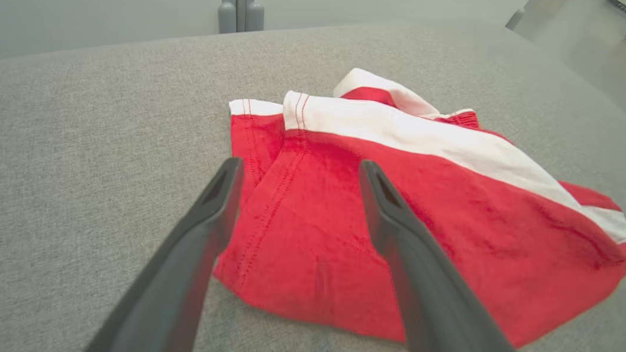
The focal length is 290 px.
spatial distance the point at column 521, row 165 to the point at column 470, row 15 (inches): 39.3
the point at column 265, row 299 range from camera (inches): 6.1
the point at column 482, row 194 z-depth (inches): 7.6
